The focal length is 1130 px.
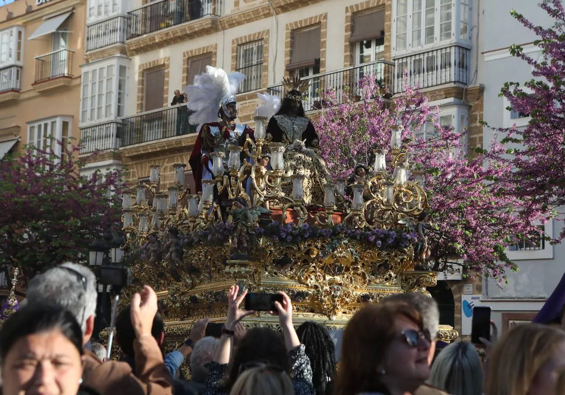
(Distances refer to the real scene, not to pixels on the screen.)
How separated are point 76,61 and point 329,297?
2200cm

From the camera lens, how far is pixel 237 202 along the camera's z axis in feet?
33.3

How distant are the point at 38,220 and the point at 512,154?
11.2 meters

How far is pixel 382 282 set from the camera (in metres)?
10.6

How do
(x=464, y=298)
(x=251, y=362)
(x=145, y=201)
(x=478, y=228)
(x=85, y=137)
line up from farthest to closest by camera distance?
(x=85, y=137)
(x=464, y=298)
(x=478, y=228)
(x=145, y=201)
(x=251, y=362)

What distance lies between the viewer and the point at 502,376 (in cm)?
403

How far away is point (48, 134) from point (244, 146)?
1905 cm

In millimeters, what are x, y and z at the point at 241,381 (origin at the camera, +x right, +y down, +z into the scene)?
(-162, 734, 4508)

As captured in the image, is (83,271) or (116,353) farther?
(116,353)

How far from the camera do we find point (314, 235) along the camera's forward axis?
10.2 m

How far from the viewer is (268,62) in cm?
2583

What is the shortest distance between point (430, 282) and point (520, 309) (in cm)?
1063

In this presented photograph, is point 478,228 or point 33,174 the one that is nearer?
point 478,228

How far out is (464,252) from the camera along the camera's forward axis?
17.9 m

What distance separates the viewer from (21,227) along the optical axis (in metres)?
22.9

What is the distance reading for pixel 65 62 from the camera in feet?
102

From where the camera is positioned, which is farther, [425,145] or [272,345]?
[425,145]

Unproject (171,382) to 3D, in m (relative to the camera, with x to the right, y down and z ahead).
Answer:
(-0.44, 0.73, 4.48)

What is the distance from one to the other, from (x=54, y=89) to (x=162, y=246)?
68.4 feet

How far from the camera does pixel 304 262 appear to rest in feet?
34.0

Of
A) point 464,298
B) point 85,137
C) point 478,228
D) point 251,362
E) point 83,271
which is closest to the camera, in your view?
point 83,271

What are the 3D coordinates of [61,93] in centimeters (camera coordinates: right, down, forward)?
(-609, -287, 3116)

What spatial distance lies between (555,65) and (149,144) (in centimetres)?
1479
